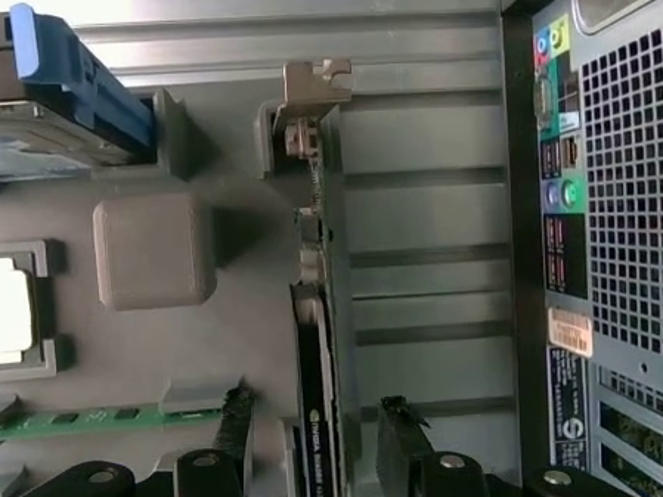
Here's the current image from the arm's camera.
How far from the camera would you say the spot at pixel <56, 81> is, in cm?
The camera is 12.9cm from the spot at pixel <56, 81>.
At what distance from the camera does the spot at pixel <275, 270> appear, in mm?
Roughly 289mm from the viewpoint.
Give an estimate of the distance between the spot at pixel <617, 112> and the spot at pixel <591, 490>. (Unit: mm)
roughly 173mm
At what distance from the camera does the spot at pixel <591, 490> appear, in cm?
Maybe 9.7cm.
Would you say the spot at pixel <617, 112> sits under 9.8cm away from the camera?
no
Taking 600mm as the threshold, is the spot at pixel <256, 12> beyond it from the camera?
no
